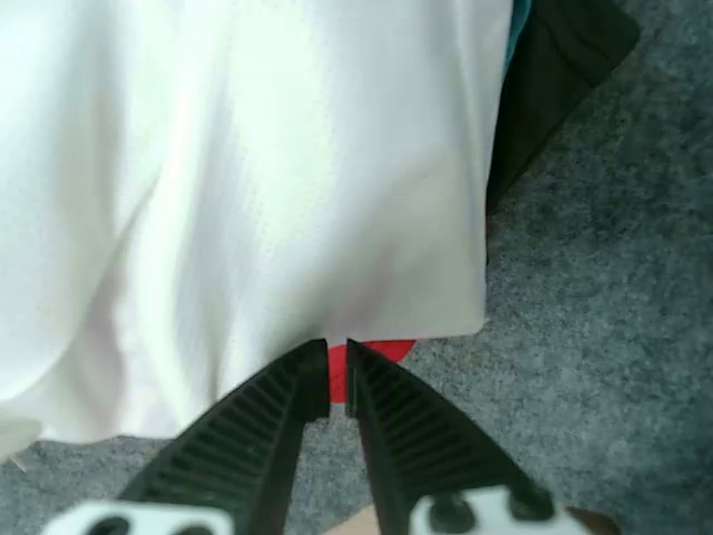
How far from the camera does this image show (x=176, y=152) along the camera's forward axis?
0.274 feet

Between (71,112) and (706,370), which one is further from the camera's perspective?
(706,370)

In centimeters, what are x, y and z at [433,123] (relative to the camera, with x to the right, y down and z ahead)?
(1.4, -2.7, 9.2)

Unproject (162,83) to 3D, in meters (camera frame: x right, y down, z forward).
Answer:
(-0.030, -0.029, 0.079)

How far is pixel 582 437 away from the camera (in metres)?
0.178

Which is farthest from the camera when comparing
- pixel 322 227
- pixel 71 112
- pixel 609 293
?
pixel 609 293

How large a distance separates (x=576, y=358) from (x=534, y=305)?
0.079ft

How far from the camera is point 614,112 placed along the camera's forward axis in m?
0.151

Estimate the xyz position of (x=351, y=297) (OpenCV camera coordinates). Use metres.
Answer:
(-0.001, 0.006, 0.110)

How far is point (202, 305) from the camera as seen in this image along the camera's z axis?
0.312 ft

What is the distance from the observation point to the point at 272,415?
9.7 cm

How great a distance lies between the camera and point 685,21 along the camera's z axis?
14.2 cm

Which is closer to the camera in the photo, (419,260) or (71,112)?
(71,112)

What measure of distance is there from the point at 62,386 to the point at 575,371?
154 mm

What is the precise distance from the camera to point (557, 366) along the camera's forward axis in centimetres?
17.4

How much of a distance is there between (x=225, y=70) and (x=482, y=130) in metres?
0.054

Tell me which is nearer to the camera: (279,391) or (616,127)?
(279,391)

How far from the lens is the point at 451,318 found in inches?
4.90

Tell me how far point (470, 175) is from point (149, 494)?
3.24 inches

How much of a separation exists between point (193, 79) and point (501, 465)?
81 millimetres

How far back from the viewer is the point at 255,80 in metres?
0.081

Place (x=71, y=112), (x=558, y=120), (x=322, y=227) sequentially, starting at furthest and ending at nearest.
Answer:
(x=558, y=120), (x=322, y=227), (x=71, y=112)

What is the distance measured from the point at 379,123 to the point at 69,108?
0.157ft
